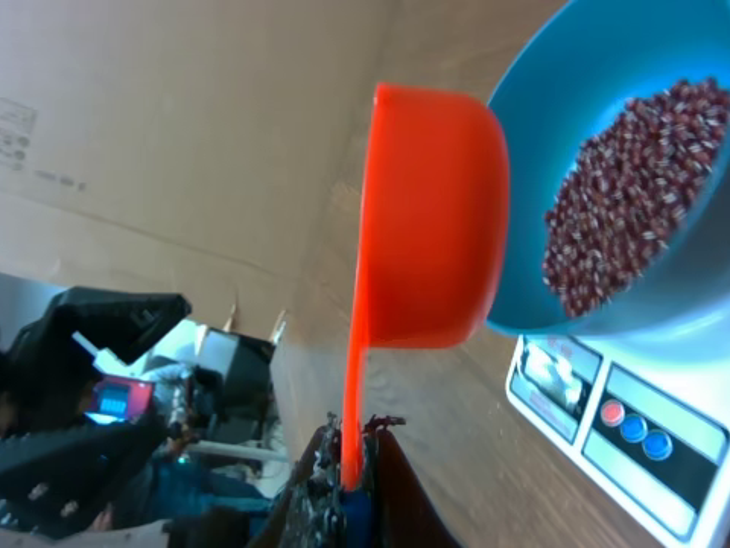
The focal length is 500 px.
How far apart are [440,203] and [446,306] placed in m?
0.02

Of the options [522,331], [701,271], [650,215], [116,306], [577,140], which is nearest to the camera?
[701,271]

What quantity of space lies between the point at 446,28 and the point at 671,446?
2.012 ft

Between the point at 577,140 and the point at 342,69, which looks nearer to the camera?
the point at 577,140

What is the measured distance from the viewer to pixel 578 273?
0.837ft

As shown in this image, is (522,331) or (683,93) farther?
(683,93)

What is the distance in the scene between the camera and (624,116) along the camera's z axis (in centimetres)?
26.9

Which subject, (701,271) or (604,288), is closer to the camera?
(701,271)

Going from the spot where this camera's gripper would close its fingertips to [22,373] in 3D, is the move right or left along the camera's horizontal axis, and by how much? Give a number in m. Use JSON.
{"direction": "left", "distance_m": 0.195}

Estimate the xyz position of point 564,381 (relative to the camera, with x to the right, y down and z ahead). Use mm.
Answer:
(118, 63, 291)

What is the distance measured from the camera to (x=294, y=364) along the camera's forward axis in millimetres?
884

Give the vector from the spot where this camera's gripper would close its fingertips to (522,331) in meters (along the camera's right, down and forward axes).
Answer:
(0.066, -0.011, 0.112)

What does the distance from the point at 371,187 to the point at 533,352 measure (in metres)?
0.26

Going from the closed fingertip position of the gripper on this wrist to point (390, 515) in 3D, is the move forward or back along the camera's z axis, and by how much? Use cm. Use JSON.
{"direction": "back", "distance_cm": 3.3}

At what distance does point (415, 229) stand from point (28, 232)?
40.34 inches

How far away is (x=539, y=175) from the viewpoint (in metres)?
0.30

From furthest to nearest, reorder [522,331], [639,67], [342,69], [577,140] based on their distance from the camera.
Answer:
[342,69]
[577,140]
[639,67]
[522,331]

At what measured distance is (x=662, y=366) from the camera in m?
0.23

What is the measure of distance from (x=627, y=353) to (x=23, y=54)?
932mm

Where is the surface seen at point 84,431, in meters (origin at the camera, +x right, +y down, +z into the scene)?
(-0.136, 0.076, 0.238)

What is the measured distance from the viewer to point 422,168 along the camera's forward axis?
9.8 centimetres

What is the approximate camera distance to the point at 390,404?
51.7 cm

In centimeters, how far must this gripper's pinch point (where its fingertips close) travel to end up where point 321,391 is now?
63.7

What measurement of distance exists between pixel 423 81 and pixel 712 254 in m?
0.59

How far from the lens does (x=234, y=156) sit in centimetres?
92.5

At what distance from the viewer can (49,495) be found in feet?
0.79

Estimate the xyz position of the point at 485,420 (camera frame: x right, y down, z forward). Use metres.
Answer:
(0.092, 0.111, 0.373)
